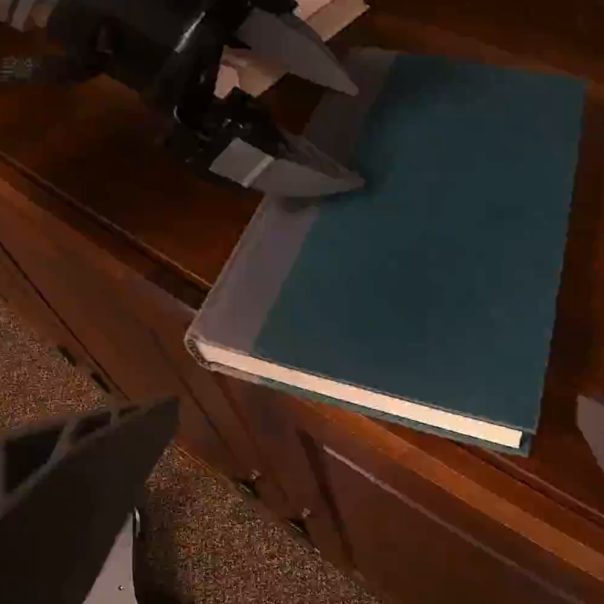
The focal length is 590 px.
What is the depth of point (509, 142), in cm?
33.8
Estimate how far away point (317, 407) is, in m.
0.30
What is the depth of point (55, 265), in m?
0.44
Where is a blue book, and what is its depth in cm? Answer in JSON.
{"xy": [401, 298], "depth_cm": 27.5}
